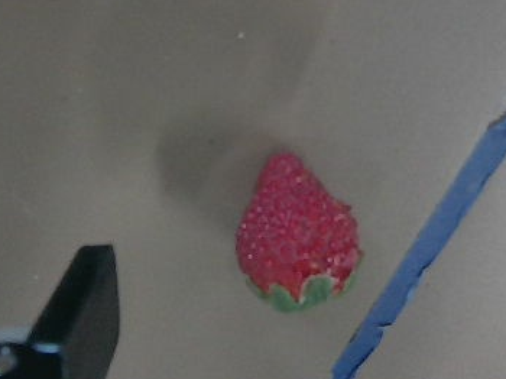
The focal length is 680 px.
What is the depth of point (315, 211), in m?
0.16
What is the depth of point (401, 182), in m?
0.18
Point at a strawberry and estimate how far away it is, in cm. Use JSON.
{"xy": [297, 250], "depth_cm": 16.0}
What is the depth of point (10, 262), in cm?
17.8
